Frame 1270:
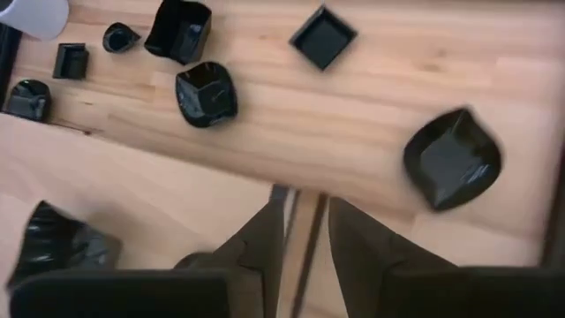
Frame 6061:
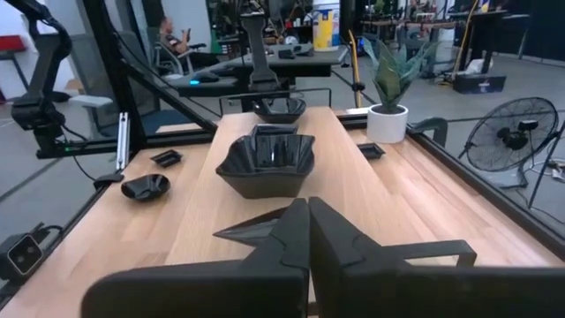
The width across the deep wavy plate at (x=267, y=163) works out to 8.7 centimeters.
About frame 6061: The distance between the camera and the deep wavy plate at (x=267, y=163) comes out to 29.3 centimeters.
